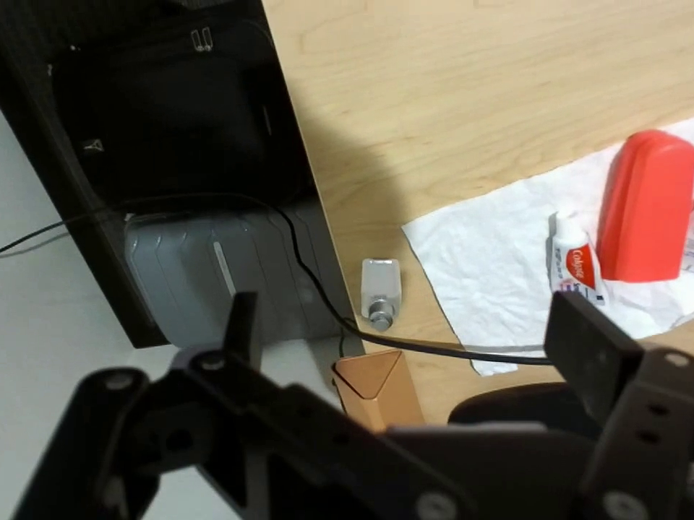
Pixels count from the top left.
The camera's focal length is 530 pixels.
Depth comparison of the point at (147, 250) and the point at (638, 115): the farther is the point at (147, 250).
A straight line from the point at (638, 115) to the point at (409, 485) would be 38.9cm long.
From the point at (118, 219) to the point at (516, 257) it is 108.4cm.
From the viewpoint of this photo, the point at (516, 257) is 44.6cm away.
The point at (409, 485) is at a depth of 7.4cm.
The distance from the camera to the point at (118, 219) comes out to 126.8cm.
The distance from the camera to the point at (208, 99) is 91.9cm.
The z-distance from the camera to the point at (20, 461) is 99.6cm.
